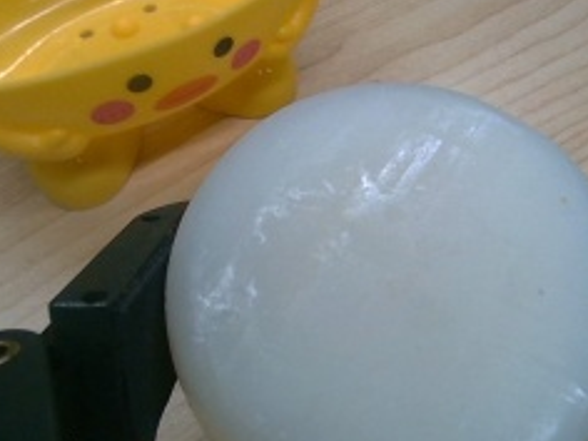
Measured point to point, the white ball at 399,295 and the surface at 337,250 are 9 mm apart.
The depth of the white ball at 399,295 is 61 mm.
The camera sees the surface at 160,180 at a depth of 168 mm.
In this image, the depth of the surface at 310,300 is roughly 61 mm.
The surface at 394,327 is at a depth of 60 mm.
Going straight from the surface at 335,85 to the surface at 302,245 covers 132 mm.
